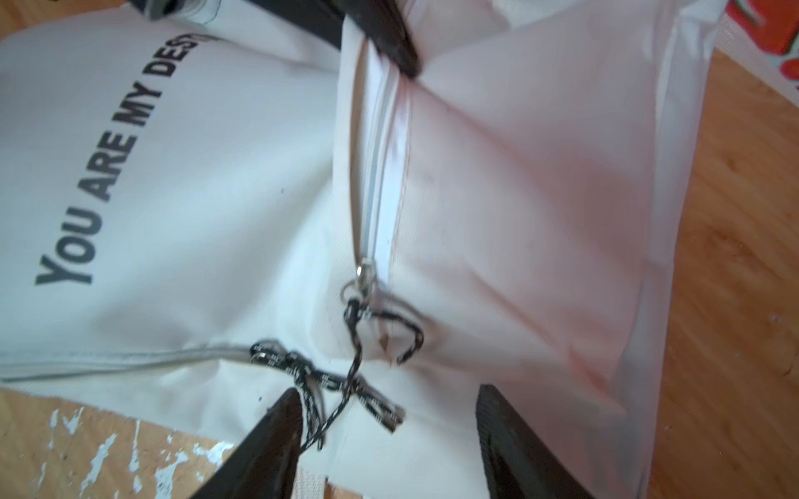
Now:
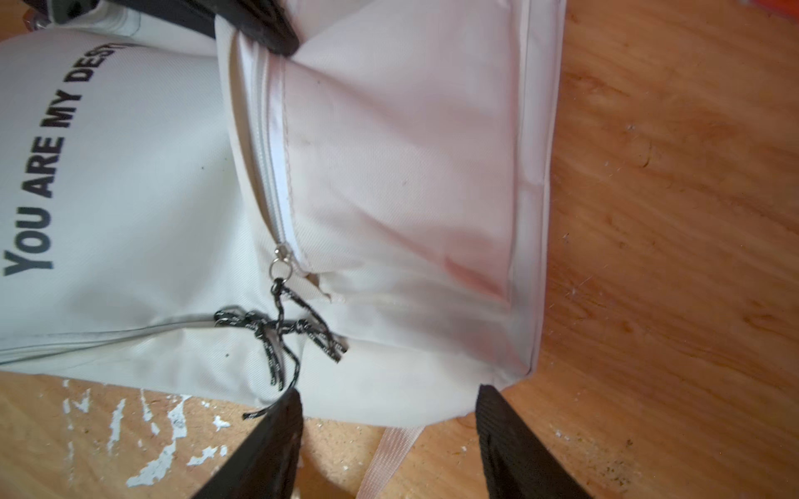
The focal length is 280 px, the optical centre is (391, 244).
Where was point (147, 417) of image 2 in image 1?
[133, 467]
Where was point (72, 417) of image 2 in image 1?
[55, 434]
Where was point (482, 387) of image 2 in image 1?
on the gripper
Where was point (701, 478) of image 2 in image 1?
out of view
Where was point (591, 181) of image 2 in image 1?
[712, 369]
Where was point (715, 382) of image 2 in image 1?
out of view
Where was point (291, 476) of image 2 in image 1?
on the gripper
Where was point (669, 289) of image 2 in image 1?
out of view
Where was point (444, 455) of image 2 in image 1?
out of view
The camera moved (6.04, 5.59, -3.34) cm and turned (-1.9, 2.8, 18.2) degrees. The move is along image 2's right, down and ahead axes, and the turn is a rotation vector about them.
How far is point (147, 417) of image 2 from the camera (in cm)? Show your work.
Match in image 1: (133, 467)
Lens distortion: small, but non-square pixels can throw off triangulation
Estimated depth: about 21.9 cm
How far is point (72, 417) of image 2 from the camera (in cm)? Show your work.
Match in image 1: (55, 434)
Lens distortion: small, but non-square pixels can throw off triangulation
Estimated depth: about 22.0 cm
